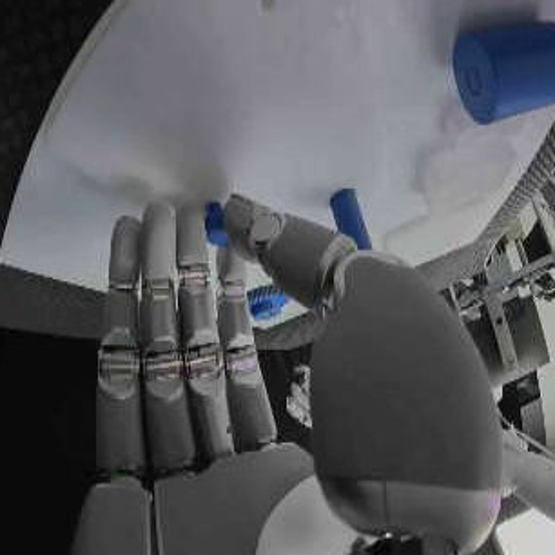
### As seen in the photo, which lies farther from the camera: the spot at pixel column 452, row 222 or the peg seen at column 349, row 218?
the spot at pixel column 452, row 222

### From the camera, how far is the spot at pixel column 178, row 66?
2.7 inches

### Quick one: the spot at pixel column 238, row 164 nearer the lens than the spot at pixel column 149, row 138? Write 1 for yes and 0 for no.
0

